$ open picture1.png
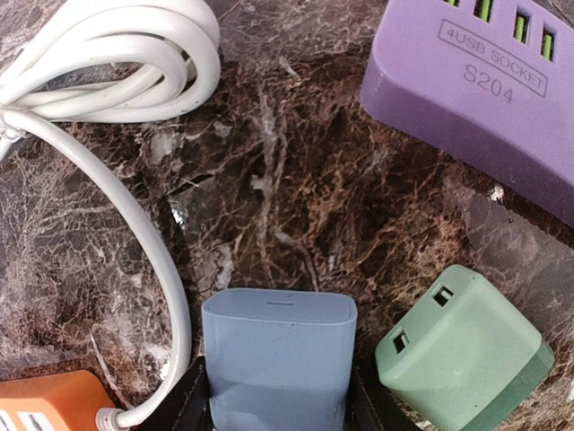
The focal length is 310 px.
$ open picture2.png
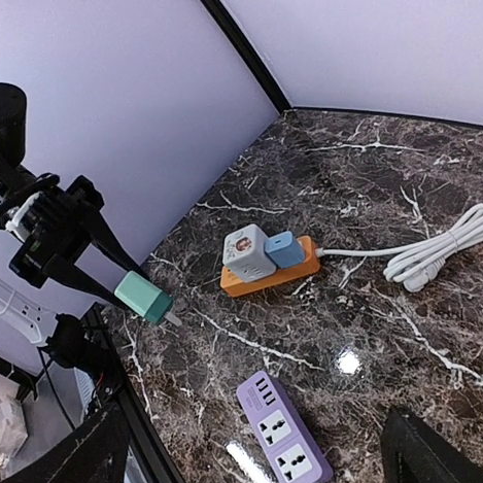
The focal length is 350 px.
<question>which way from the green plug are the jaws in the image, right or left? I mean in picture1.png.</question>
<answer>Left</answer>
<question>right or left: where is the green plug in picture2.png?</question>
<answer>Left</answer>
